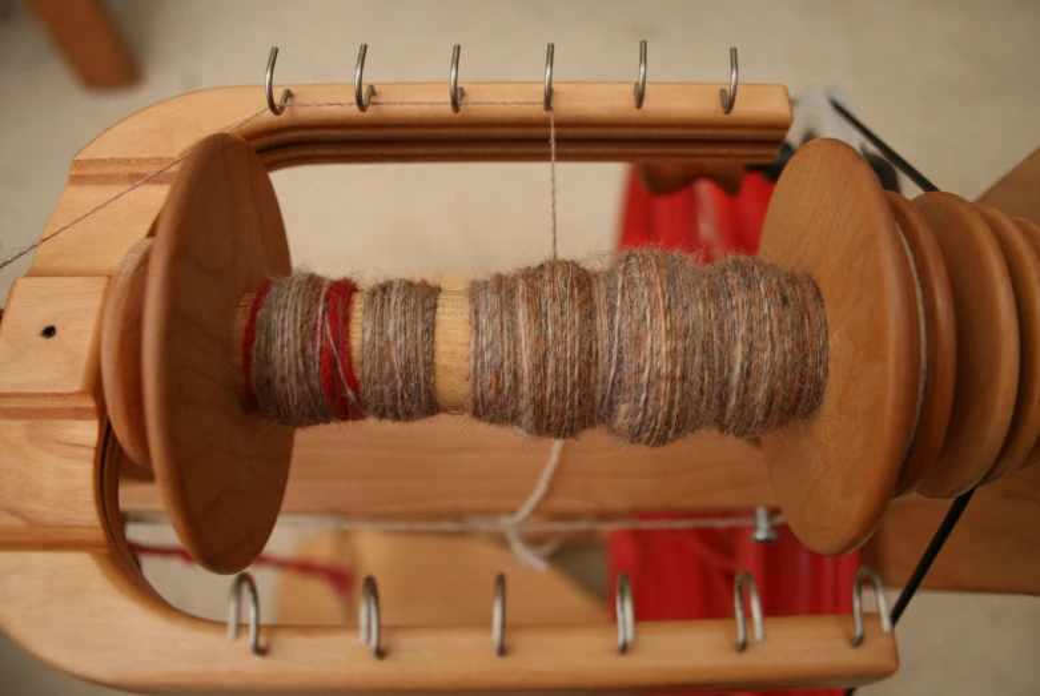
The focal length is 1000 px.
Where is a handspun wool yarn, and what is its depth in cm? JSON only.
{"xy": [554, 349], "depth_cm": 19.9}
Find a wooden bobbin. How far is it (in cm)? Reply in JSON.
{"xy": [199, 355], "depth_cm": 18.1}
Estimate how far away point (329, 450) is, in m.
0.283
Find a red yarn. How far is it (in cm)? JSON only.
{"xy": [342, 344], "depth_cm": 20.3}
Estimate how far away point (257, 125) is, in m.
0.224
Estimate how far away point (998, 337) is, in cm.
17.9
